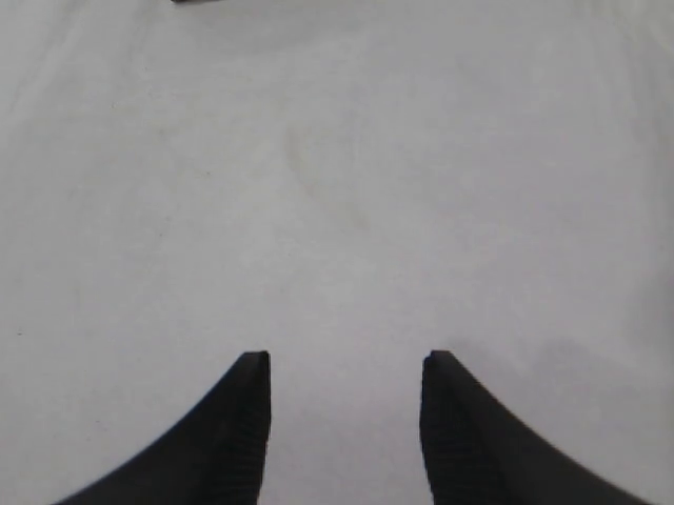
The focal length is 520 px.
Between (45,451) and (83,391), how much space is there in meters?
0.03

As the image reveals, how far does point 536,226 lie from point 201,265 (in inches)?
6.48

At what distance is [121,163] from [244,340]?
166 mm

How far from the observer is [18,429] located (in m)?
0.25

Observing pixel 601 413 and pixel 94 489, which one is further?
pixel 601 413

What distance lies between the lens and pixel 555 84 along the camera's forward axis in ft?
0.86

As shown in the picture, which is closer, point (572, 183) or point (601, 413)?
point (601, 413)

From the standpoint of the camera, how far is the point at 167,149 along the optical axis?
32.8 cm

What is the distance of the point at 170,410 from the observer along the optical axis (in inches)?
9.10

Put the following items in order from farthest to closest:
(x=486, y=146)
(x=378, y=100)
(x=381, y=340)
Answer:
(x=378, y=100)
(x=486, y=146)
(x=381, y=340)

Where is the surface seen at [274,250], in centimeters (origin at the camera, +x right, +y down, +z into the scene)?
(-3.4, 1.0, 26.0)

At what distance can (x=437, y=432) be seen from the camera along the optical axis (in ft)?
0.33

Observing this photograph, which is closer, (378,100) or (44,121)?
(378,100)

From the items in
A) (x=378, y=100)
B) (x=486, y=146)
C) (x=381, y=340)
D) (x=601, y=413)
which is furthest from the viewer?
(x=378, y=100)

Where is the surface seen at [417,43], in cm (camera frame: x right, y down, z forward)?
(4.5, -11.1, 30.9)

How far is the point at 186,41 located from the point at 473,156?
0.25m

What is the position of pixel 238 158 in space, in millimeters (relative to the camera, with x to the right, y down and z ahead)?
(-61, -43, 304)

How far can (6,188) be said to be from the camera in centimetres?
35.9

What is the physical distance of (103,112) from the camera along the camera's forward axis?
1.219 feet

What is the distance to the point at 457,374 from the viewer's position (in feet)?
0.34

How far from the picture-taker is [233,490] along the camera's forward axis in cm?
8.5

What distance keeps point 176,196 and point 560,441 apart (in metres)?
0.23

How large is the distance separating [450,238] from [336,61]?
0.15 meters
